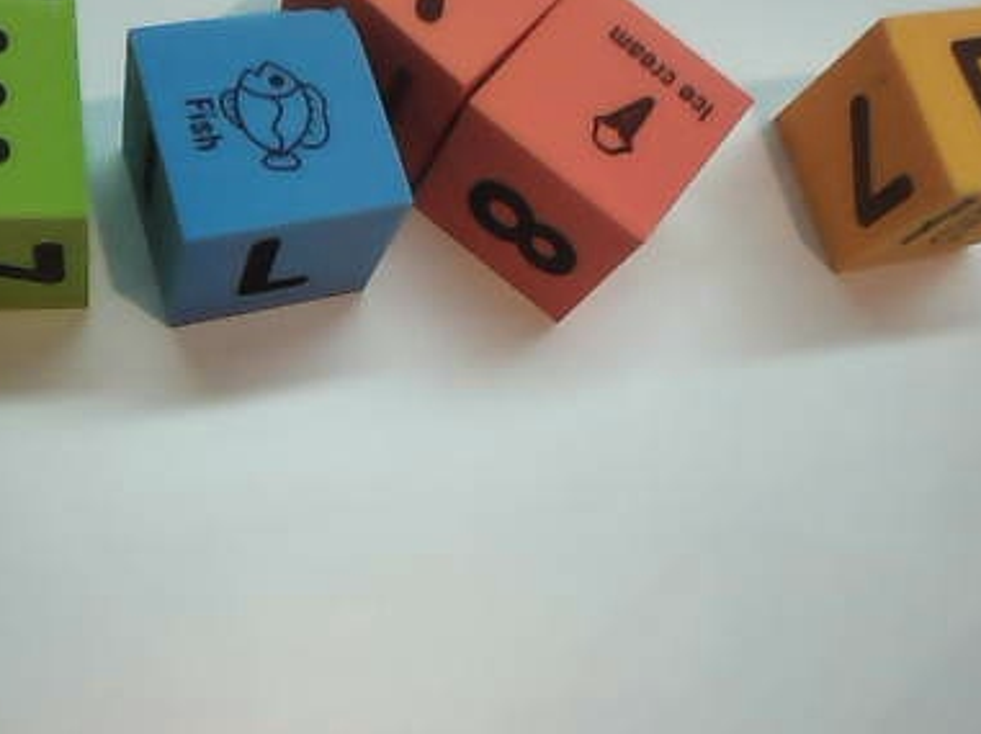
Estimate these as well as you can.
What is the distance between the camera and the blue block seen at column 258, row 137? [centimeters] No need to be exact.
around 24 cm
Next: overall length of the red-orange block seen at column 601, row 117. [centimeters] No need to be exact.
around 7 cm
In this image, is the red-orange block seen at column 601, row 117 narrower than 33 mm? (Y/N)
N
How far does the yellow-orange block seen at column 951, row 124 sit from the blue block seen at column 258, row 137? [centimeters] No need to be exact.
around 17 cm
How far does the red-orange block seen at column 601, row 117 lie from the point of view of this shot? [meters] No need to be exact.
around 0.26 m
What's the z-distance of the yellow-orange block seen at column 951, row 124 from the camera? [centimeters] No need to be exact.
around 29 cm
